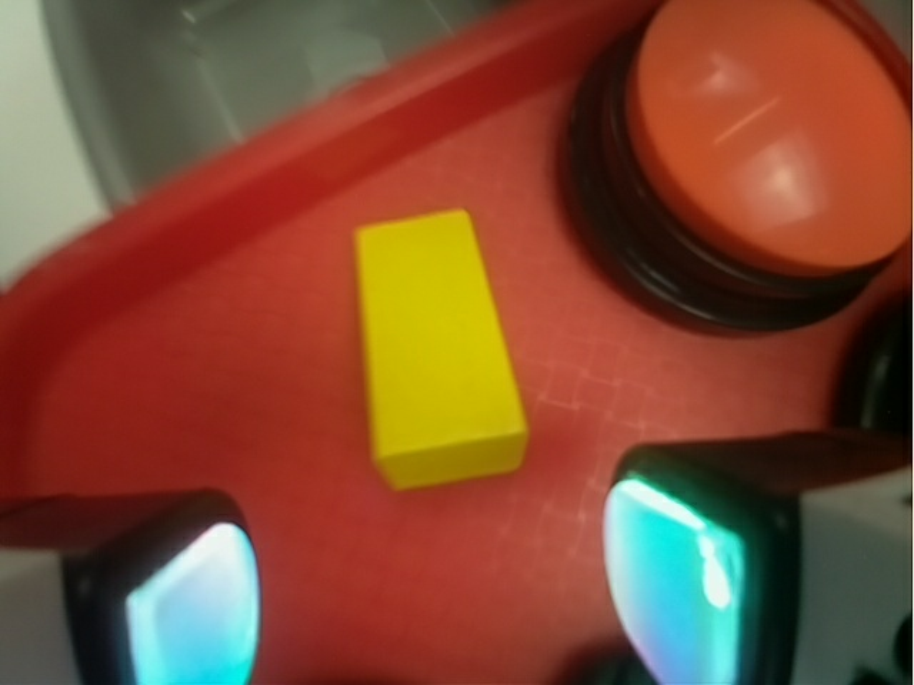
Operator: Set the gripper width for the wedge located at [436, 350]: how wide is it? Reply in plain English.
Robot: I'd say 1.2 in.
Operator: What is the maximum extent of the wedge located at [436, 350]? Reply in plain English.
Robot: About 2.5 in.
